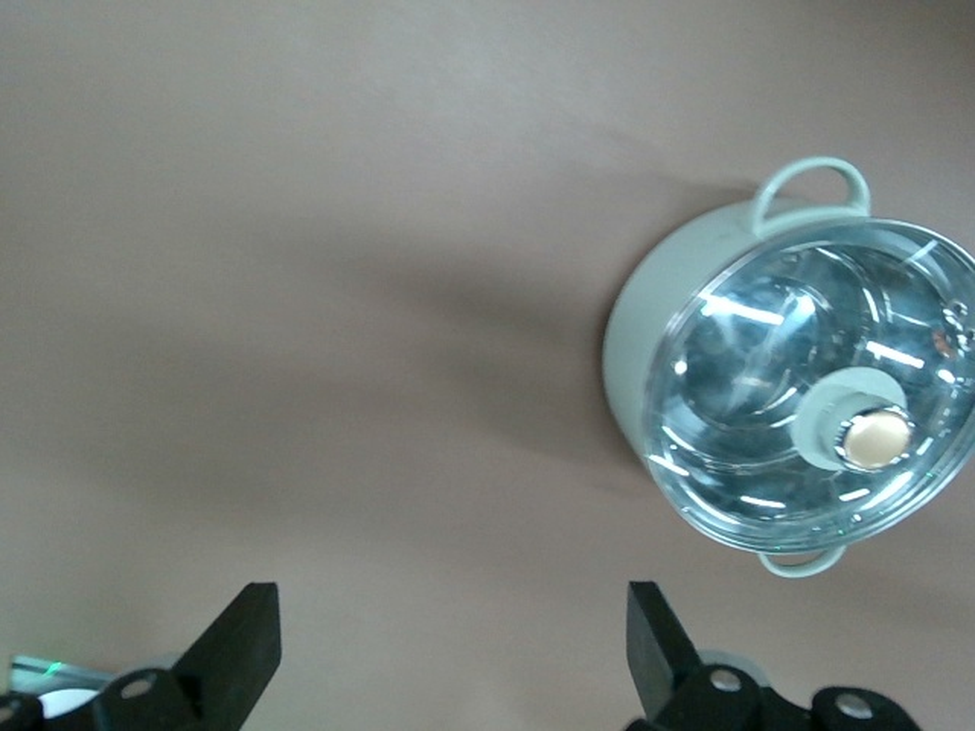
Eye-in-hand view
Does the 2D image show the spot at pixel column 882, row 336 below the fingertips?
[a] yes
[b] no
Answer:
[b] no
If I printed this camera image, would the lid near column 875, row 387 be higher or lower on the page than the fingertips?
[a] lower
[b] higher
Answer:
[b] higher
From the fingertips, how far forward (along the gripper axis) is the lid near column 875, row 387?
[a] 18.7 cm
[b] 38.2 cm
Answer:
[a] 18.7 cm
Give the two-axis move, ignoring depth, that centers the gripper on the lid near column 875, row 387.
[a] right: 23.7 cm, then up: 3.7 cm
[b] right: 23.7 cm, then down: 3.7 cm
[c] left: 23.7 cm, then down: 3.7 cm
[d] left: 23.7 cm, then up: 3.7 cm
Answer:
[a] right: 23.7 cm, then up: 3.7 cm
